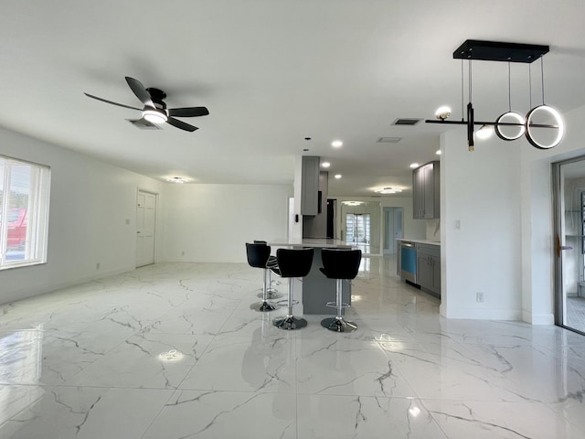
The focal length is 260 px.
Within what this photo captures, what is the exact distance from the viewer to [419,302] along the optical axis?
4309mm

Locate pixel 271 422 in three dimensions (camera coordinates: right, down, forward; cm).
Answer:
(-13, 125, 162)

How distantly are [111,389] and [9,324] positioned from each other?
232cm

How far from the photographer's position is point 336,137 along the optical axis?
12.8 ft

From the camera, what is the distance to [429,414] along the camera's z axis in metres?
1.70

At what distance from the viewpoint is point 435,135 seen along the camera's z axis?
12.2ft

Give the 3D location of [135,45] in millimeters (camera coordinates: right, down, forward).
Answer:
(-1180, -1311, 1980)

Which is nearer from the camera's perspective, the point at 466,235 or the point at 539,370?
the point at 539,370

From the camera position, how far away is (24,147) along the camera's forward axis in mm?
4074

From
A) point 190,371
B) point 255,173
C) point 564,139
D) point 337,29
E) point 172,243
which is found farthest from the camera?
point 172,243

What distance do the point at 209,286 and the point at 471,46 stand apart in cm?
507

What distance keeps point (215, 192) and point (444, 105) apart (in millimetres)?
6971

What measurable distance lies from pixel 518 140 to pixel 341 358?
142 inches

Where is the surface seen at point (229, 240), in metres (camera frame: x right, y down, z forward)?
(-2.00, 0.66, 8.38)

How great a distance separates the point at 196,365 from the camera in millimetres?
2250

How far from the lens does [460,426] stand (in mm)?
1600

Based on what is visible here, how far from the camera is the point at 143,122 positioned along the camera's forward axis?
112 inches

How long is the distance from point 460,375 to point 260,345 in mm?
1769

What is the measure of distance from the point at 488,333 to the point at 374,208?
9653mm

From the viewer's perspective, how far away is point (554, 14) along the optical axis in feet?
5.36

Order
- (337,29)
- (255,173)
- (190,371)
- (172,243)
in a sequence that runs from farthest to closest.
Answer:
(172,243)
(255,173)
(190,371)
(337,29)

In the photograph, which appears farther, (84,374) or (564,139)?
(564,139)

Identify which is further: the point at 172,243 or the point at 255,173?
the point at 172,243
